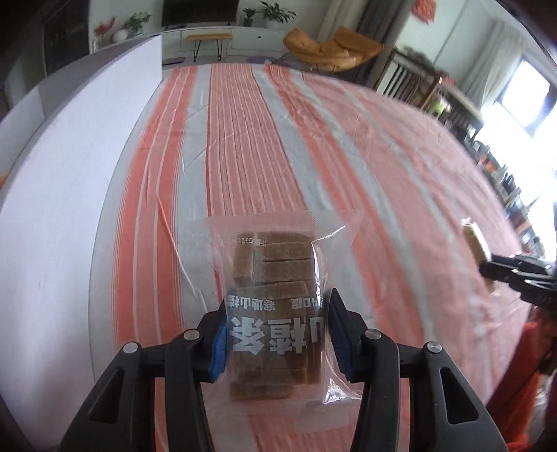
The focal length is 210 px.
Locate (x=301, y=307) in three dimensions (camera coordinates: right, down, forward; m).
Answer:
(0.010, 0.033, 0.099)

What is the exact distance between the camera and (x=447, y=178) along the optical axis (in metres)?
0.309

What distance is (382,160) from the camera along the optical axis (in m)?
0.260

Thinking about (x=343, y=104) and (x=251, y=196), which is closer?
(x=251, y=196)

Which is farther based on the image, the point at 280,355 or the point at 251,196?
the point at 251,196

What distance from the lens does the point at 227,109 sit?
0.786ft

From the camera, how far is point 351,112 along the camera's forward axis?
1.050ft

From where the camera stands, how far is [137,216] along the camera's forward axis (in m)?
0.144

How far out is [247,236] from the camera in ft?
0.366

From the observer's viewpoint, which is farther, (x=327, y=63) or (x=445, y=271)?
(x=327, y=63)

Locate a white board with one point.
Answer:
[70, 174]

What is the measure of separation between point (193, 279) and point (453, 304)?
259 millimetres

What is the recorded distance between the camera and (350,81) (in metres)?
1.895

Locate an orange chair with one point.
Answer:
(327, 52)

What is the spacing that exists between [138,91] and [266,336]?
0.995ft

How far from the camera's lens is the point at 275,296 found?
0.099 m

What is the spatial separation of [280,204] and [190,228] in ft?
0.251

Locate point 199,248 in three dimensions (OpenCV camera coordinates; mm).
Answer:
(-59, 7, 145)

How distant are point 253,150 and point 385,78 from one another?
7.874 ft
